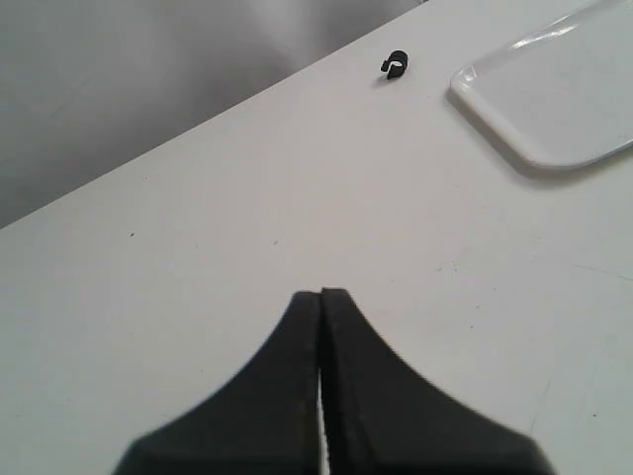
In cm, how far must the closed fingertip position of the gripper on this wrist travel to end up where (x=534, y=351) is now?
17.7

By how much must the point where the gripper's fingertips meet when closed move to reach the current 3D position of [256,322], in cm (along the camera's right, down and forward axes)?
(-4.4, 4.6, 23.5)

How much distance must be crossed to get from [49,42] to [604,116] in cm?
58.4

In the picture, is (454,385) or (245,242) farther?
(245,242)

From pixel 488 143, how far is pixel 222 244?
0.239 metres

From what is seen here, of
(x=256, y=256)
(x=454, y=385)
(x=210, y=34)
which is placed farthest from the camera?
(x=210, y=34)

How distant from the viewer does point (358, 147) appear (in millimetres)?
452

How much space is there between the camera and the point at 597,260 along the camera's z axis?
0.891 ft

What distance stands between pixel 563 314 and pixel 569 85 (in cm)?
21.2

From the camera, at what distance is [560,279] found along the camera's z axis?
27.4cm

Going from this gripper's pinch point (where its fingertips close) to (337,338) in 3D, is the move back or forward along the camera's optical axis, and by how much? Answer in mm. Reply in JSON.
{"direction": "back", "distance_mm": 29}

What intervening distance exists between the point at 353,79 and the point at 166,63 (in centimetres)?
25.2

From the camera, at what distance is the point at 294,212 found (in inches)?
16.74

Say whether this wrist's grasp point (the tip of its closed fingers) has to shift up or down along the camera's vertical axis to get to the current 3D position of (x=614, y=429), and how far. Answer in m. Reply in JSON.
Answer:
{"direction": "down", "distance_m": 0.061}

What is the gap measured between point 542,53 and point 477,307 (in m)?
0.265

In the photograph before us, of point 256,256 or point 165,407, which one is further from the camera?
point 256,256

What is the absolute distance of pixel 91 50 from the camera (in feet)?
1.960

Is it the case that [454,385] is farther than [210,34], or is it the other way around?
[210,34]

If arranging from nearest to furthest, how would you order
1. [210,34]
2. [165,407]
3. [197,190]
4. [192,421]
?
[192,421] → [165,407] → [197,190] → [210,34]

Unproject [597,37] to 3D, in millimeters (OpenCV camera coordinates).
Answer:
(240, -151, 416)

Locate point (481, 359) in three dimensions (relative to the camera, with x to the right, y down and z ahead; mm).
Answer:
(89, 77, 261)

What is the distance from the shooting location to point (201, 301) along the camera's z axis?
1.297ft

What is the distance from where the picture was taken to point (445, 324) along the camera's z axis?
28.5cm

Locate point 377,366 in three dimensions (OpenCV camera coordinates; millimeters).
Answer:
(10, 25, 80)

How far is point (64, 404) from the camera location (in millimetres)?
379

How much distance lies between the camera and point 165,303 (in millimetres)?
414

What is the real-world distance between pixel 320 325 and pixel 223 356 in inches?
10.52
